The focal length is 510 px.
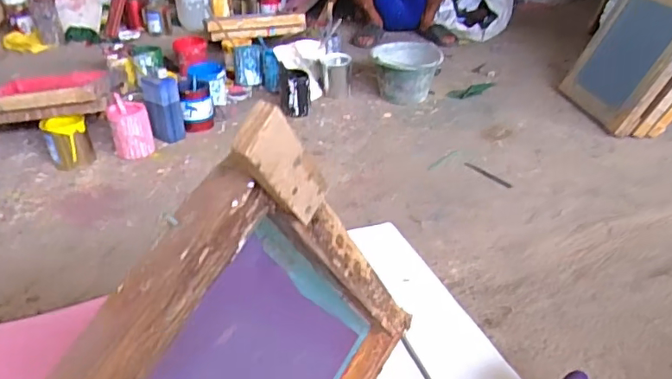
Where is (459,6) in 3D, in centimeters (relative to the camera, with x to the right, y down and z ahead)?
(50.1, -74.4, 207.5)

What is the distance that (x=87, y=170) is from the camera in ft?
4.355

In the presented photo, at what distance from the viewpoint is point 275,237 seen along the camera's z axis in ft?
1.249

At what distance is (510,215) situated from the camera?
3.796 ft

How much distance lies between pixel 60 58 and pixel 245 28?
0.791 meters

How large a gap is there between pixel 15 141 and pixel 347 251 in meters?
1.360

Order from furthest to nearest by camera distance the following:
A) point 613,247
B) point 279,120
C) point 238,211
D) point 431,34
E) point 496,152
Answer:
point 431,34, point 496,152, point 613,247, point 238,211, point 279,120

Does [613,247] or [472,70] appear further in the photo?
[472,70]

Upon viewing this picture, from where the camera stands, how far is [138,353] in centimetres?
26.5

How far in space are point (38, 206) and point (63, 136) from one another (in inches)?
7.50

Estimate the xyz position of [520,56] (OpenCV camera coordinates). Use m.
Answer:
(0.667, -0.479, 1.841)

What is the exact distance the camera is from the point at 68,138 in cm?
128.7

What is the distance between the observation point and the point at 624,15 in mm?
1418

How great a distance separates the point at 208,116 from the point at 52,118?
397mm

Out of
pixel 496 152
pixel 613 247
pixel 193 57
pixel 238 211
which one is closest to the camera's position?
pixel 238 211

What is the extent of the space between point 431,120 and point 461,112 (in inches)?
4.04

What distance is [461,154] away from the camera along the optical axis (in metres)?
1.383

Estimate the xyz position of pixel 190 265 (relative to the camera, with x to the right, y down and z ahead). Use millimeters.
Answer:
(-78, 41, 274)

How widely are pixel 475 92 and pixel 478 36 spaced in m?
0.504

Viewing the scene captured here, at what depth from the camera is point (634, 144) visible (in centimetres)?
135.2

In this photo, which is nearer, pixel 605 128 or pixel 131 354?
pixel 131 354

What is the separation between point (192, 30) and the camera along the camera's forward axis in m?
2.153

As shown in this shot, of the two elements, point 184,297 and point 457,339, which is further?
point 457,339
